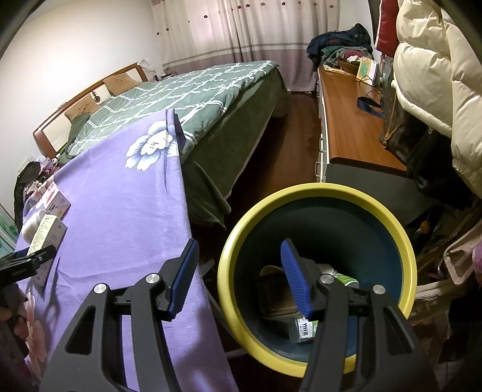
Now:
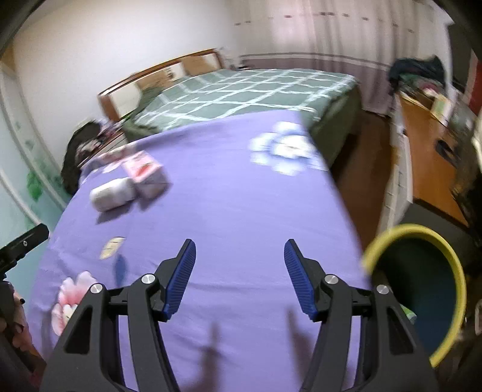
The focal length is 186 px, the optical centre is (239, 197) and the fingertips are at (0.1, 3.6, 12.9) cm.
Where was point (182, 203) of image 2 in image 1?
[75, 218]
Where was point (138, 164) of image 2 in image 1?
[49, 194]
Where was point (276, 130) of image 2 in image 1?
[149, 131]
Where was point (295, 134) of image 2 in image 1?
[162, 130]
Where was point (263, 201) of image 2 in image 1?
[122, 199]
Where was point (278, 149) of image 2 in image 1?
[145, 148]
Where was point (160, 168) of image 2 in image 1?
[58, 193]
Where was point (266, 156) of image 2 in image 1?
[136, 158]
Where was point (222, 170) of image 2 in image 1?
[104, 181]
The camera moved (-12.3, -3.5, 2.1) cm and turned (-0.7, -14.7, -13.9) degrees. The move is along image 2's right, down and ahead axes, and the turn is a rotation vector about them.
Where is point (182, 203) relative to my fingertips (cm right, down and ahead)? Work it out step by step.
Same point in image 1: (75, 218)
Lens distortion: too large to triangulate
Estimated depth ≈ 25.2 cm
Right of the camera ≈ -8.0 cm
Down from the camera ≈ 0.9 cm
Offset = (right, down, depth) - fingertips = (-8.0, 0.9, 25.2) - (0.1, 3.6, 12.9) = (-8.1, -2.7, 12.3) cm
Between the fingers? no
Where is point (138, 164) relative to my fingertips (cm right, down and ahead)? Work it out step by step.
Same point in image 1: (49, 194)
Lens distortion: too large to triangulate
Estimated depth ≈ 29.0 cm
Right of the camera ≈ -17.7 cm
Down from the camera ≈ -5.9 cm
Offset = (right, down, depth) - fingertips = (-17.7, -5.9, 29.0) - (0.1, 3.6, 12.9) = (-17.8, -9.5, 16.1) cm
Between the fingers? no
